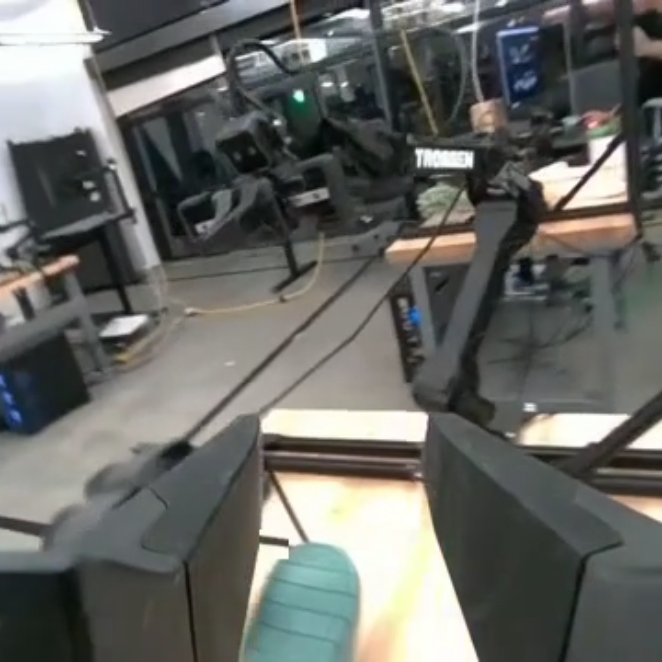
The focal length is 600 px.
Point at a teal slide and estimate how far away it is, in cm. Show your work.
Position in the image: (302, 627)
Edges: (260, 603), (359, 603)
Size in the image = 359 − 260 = 99 px
Actual size ≈ 10.4 cm
Distance = focal length × actual size ÷ size in the image = 600 × 10.4 ÷ 99 = 63.0 cm
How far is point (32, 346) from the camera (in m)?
3.45
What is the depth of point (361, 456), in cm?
93.3
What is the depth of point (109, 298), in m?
4.99
